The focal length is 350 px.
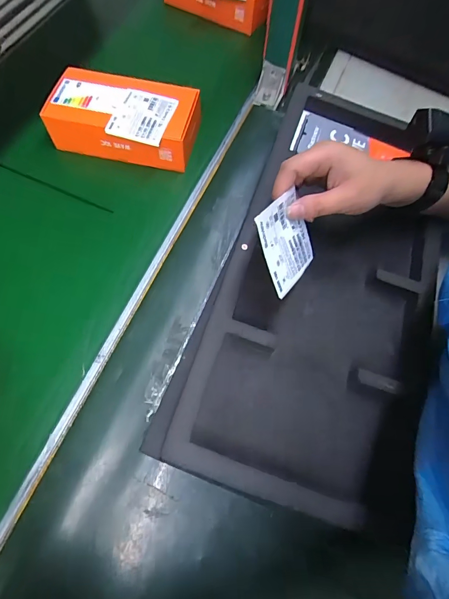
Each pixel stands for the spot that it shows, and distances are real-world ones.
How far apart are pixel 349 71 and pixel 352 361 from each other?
49.5 cm

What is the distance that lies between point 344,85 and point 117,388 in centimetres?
58.3

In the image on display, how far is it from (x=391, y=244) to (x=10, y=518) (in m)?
0.486

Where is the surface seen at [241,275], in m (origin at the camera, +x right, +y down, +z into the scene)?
(0.018, -0.024, 0.363)

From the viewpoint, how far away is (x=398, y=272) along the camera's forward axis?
392 mm

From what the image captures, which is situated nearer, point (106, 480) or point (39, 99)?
point (106, 480)

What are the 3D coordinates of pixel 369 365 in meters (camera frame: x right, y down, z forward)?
(0.149, 0.068, 0.364)

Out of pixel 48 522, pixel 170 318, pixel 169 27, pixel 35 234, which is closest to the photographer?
pixel 48 522

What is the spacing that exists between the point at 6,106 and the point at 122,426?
2.183 feet

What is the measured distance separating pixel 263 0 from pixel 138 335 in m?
0.545

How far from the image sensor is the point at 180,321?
406 mm

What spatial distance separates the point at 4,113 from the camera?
68.7 centimetres

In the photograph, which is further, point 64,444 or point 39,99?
point 39,99

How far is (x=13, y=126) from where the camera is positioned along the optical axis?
718 millimetres

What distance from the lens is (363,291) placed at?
15.17 inches

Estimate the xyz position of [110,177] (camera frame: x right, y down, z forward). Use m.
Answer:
(-0.174, -0.186, 0.537)

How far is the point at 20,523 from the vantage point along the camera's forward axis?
0.316 metres

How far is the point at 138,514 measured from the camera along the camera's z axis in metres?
0.329

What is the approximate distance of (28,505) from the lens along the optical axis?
322 mm

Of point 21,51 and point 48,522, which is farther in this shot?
point 21,51

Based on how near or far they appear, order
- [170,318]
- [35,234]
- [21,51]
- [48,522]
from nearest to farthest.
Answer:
1. [48,522]
2. [170,318]
3. [35,234]
4. [21,51]

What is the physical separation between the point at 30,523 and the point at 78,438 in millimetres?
77

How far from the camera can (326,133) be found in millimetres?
453
